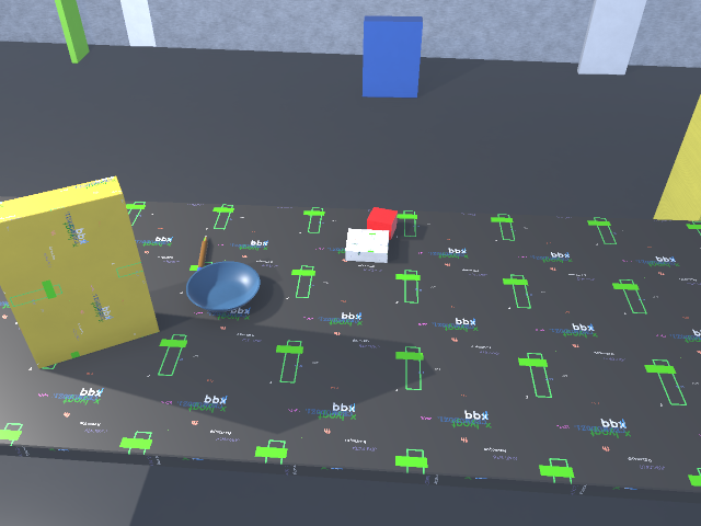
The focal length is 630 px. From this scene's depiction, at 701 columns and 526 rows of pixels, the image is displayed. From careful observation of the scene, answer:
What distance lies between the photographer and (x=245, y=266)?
1167mm

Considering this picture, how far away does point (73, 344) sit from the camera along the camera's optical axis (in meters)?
1.009

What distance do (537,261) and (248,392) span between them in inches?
24.17

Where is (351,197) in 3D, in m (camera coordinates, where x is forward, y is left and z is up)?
(2.611, -0.002, 0.270)

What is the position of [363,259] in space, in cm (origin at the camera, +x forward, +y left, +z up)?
(122.1, -2.4, 0.7)

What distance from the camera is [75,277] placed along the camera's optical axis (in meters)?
0.939

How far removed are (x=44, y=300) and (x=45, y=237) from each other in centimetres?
11.5

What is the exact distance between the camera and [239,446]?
2.951ft

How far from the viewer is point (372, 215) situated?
127.8cm

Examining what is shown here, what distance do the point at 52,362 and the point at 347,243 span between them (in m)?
0.565

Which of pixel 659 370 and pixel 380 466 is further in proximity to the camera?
pixel 659 370

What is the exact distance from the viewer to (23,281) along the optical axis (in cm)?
90.3

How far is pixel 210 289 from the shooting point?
1.153 m

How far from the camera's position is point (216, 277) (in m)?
1.170

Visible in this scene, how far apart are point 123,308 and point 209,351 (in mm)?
157

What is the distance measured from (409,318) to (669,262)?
1.746 ft

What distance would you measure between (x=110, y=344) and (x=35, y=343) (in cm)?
11.5

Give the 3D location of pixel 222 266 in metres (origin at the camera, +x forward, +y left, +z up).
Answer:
(1.175, 0.240, -0.007)

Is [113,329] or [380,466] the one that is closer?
[380,466]

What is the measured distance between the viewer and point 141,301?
1.020 m
